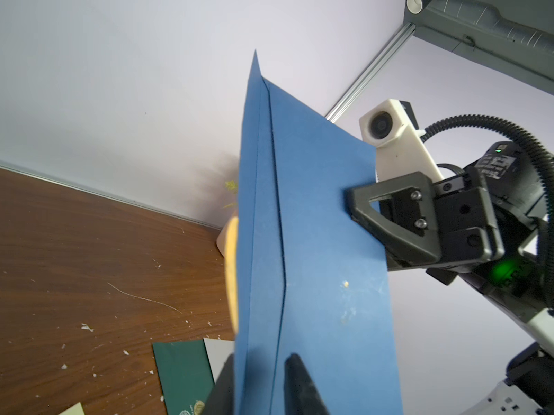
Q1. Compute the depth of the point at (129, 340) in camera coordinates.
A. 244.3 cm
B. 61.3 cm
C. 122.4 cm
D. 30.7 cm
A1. D

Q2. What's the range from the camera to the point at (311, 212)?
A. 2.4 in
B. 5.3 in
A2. B

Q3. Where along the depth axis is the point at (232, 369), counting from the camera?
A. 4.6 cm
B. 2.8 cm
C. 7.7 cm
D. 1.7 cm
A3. C

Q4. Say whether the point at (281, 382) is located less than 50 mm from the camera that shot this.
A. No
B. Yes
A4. A

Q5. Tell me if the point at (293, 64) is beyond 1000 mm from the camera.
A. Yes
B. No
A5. B

